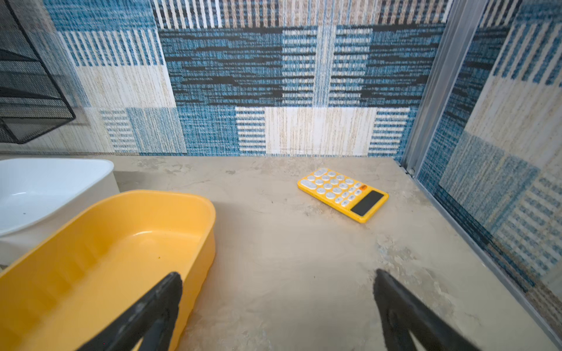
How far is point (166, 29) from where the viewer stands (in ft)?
1.31

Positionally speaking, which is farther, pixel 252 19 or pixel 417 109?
pixel 417 109

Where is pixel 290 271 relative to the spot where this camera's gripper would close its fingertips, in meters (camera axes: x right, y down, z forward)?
(0.016, 0.062, 0.147)

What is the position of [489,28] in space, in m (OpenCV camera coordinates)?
(0.327, -0.208, 0.305)

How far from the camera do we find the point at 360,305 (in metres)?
0.21

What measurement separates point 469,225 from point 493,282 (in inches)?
5.24

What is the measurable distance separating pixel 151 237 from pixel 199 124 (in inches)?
11.30

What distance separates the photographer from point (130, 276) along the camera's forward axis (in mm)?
233

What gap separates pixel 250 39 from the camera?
0.40 metres

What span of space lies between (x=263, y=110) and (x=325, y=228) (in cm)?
29.0

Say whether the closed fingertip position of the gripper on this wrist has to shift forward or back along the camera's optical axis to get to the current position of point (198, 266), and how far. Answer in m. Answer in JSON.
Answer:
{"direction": "forward", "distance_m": 0.097}

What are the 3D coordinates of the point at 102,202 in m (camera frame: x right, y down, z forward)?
(-0.219, 0.035, 0.247)

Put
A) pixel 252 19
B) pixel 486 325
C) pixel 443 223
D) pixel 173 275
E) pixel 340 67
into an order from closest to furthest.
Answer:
pixel 173 275 → pixel 486 325 → pixel 443 223 → pixel 252 19 → pixel 340 67

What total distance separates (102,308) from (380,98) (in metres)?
0.55

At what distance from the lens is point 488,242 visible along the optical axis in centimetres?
30.0

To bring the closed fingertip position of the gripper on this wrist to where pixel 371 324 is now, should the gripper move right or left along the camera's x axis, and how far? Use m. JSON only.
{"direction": "right", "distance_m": 0.094}

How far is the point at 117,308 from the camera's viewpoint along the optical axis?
8.08 inches

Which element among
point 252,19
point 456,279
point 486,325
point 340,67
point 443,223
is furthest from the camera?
point 340,67

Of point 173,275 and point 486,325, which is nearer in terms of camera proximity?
point 173,275

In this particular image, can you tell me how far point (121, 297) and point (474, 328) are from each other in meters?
0.36

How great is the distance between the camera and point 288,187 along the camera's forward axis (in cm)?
38.0

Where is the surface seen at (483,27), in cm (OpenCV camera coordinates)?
(32.8, -21.7, 31.5)

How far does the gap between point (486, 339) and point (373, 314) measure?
0.10 meters

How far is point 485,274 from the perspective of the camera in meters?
0.24

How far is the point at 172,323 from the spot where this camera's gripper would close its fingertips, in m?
0.05

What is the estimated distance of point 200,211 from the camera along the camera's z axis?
0.834 ft

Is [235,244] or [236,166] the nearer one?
[235,244]
